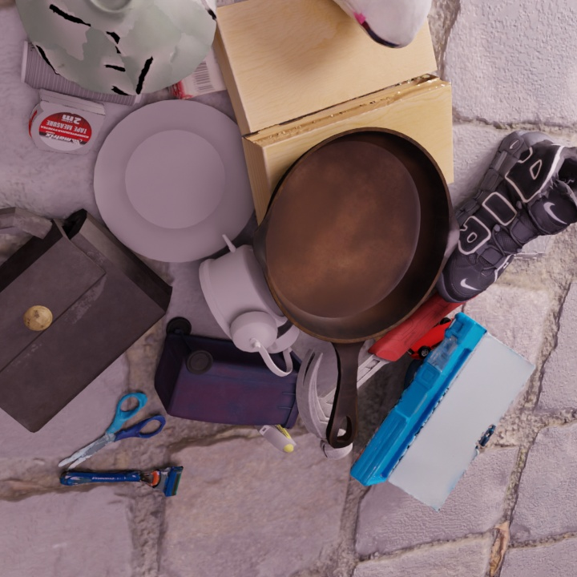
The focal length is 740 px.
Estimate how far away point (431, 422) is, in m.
0.92
